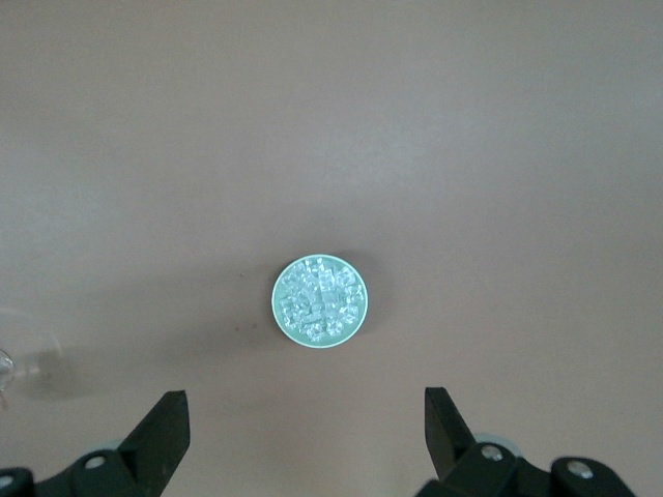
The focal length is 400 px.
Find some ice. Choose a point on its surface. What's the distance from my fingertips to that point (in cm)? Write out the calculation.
Where the fingertips would meet: at (307, 396), depth ≈ 16.4 cm
Ice: at (318, 302), depth ≈ 58.0 cm
Forward = object depth - fingertip depth = 58.0 - 16.4 = 41.6 cm
Right of the fingertips ≈ -1.1 cm
Down from the fingertips ≈ 1.6 cm
Distance = √(forward² + right² + down²) = √(41.6² + (-1.1)² + 1.6²) = 41.6 cm
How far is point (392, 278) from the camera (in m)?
0.613
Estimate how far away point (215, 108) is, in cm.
57.8
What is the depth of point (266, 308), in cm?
61.6
